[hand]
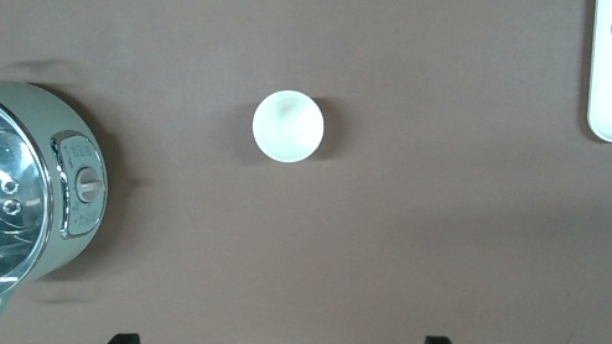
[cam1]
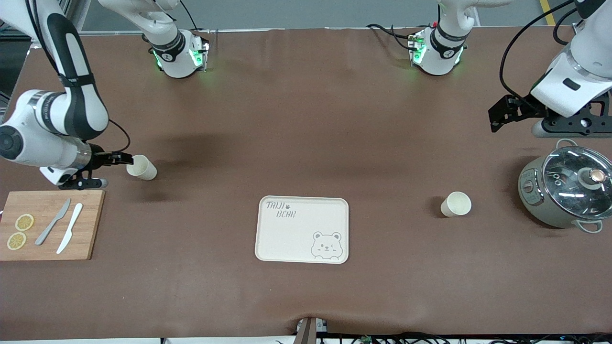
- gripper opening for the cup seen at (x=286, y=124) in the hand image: 7.8 centimetres.
